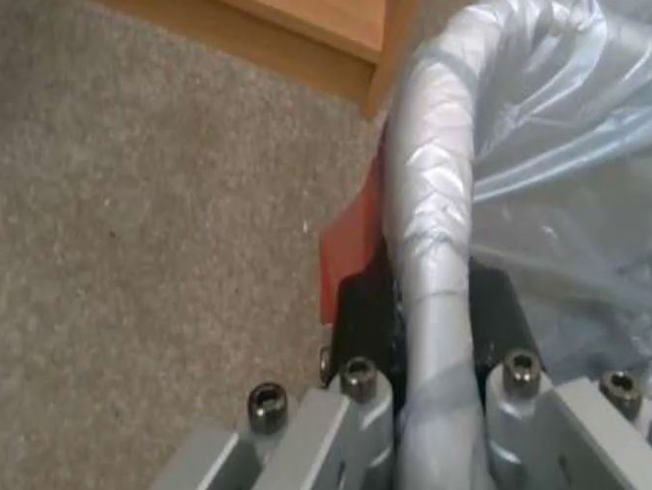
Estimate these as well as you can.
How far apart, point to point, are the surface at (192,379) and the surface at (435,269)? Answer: 11.0 inches.
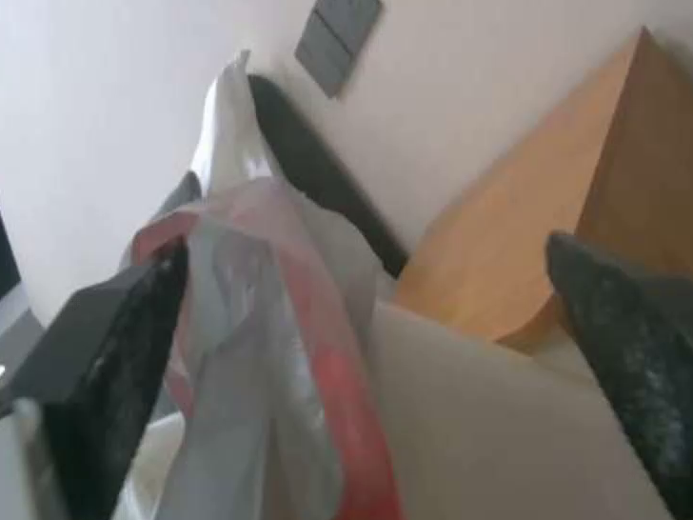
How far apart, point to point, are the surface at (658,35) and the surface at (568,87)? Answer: 4.1 inches.
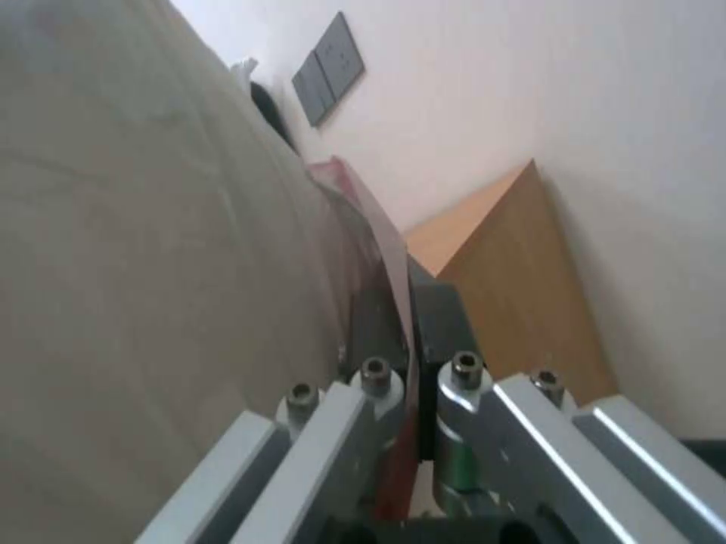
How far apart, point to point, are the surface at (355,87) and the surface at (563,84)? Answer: 16.0 inches.
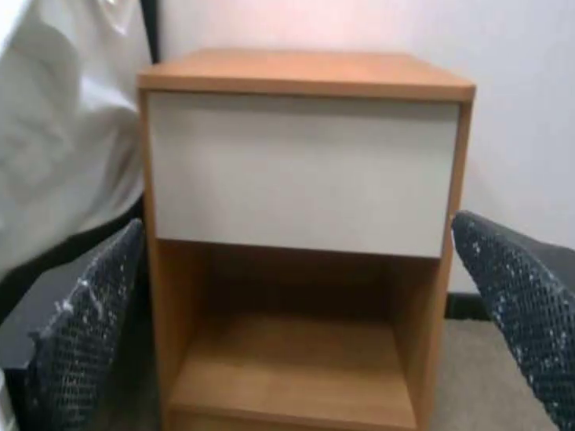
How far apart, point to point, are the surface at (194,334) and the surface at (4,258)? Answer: 16.5 inches.
